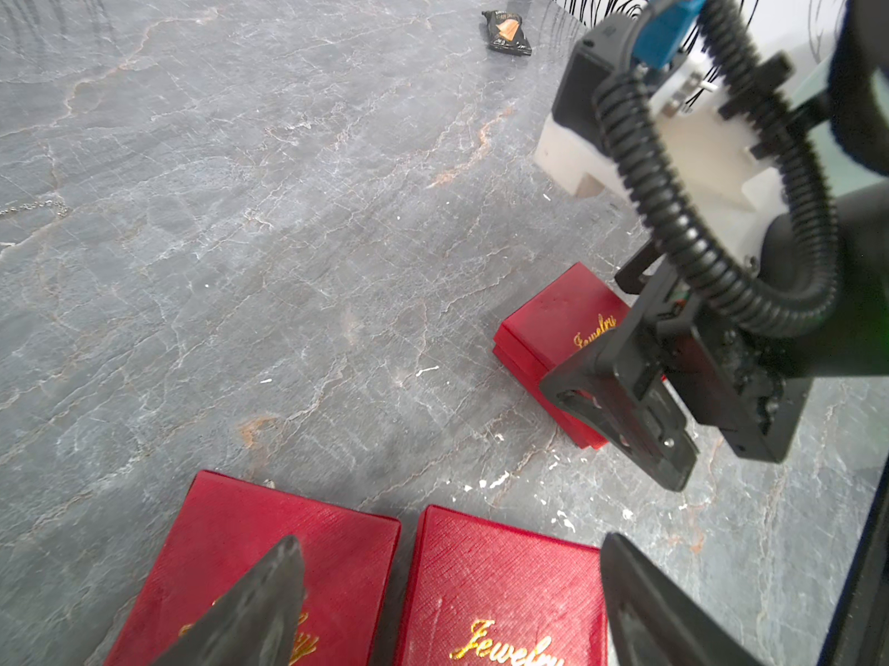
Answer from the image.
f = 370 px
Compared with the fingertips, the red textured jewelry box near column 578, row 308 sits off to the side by 81 millimetres right.
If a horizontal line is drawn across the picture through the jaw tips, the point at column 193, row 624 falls below it.
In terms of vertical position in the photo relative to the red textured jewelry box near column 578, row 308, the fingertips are further down.
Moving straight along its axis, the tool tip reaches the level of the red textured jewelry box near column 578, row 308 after 157 millimetres.
